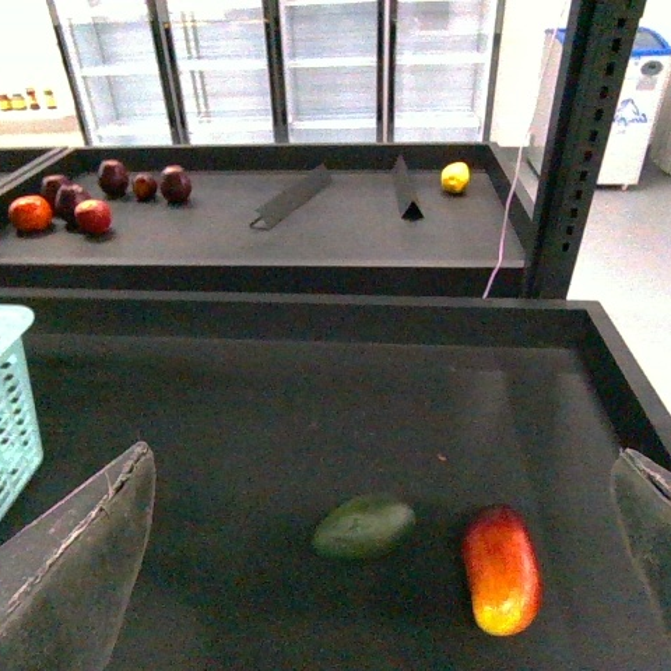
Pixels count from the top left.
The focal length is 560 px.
The oval fruit at pixel column 503, row 568 — how wide is it in reality?
About 62 millimeters.
What distance separates the oval fruit at pixel column 503, row 568 from the camera?
About 458 millimeters.
The avocado at pixel column 364, row 526 — how wide is it in reality?
About 54 millimeters.
How long is the avocado at pixel column 364, row 526 at its longest point?
About 95 millimeters.
What is the longest measurement of the oval fruit at pixel column 503, row 568?
About 103 millimeters.
